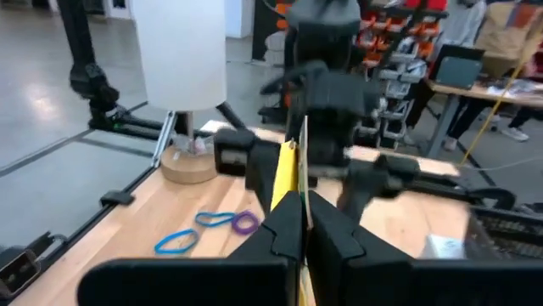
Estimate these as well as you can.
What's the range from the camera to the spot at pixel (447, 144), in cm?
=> 281.3 centimeters
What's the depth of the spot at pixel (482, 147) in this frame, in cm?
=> 293.1 centimeters
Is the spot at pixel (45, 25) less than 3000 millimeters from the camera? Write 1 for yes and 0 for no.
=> 0
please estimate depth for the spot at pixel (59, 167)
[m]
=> 2.026 meters
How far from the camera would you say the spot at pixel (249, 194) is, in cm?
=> 59.3 centimeters
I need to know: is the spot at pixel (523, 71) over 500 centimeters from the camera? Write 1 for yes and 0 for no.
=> 0
